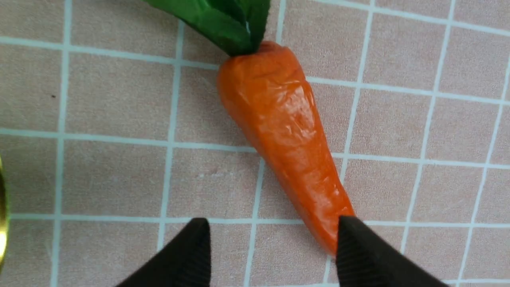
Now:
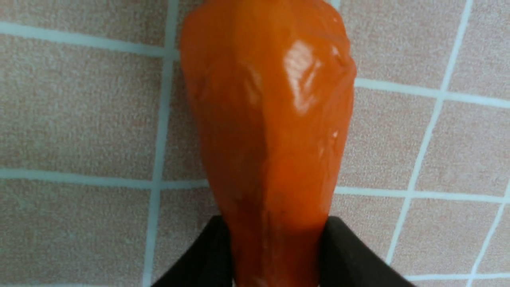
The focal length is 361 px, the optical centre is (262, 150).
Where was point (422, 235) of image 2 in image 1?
[360, 187]
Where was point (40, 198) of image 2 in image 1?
[100, 152]
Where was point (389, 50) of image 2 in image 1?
[317, 56]
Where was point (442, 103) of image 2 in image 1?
[360, 90]
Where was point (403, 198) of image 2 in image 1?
[341, 159]
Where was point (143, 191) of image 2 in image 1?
[162, 147]
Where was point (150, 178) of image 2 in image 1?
[166, 140]
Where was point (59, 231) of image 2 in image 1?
[111, 174]
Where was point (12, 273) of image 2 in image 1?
[79, 203]
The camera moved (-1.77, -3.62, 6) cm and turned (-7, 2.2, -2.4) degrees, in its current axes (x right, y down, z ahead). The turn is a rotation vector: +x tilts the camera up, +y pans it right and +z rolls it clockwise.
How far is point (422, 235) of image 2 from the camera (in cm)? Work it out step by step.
Same point in image 1: (360, 187)
Lens distortion: small
Corrected for the turn = (360, 187) rotated by (7, -2.2, 2.4) degrees = (344, 146)
Disparity in y = 146 - 235 = -89 px
Pixels from centre = 146 - 150 = -4 px
Depth = (focal length × move down - pixels from centre × move ahead) / disparity = (361 × (-3.62) - (-4) × 6) / (-89) = (-1306.82 - (-24)) / (-89) = -1282.82 / (-89) = 14.4 cm
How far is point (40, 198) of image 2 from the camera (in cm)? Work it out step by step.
Same point in image 1: (100, 152)
Lens distortion: small
Corrected for the turn = (100, 152) rotated by (7, -2.2, 2.4) degrees = (83, 100)
Disparity in y = 100 - 198 = -98 px
Pixels from centre = 100 - 150 = -50 px
Depth = (focal length × move down - pixels from centre × move ahead) / disparity = (361 × (-3.62) - (-50) × 6) / (-98) = (-1306.82 - (-300)) / (-98) = -1006.82 / (-98) = 10.3 cm
